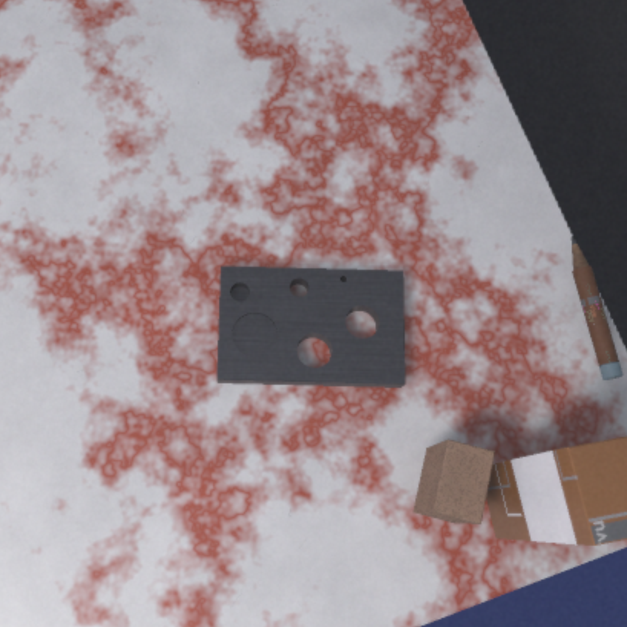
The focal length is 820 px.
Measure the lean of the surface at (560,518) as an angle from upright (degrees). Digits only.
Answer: 0
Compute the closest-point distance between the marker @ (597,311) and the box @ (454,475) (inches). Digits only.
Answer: 4.6
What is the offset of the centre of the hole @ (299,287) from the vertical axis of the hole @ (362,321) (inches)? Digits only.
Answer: 2.1
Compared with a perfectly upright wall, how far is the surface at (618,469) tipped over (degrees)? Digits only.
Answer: 90
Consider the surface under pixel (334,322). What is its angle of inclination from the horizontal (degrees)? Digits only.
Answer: 0
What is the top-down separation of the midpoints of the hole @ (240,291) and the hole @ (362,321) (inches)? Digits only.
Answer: 3.6
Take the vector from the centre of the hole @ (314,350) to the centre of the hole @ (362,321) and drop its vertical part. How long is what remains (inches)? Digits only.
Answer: 1.6
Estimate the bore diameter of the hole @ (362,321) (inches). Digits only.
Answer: 1.0
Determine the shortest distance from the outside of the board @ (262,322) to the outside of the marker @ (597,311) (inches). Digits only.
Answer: 5.1
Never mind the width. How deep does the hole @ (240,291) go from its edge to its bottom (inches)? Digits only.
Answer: 0.4
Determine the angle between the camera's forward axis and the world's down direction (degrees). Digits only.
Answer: 15
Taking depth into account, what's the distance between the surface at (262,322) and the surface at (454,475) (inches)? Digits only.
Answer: 6.9
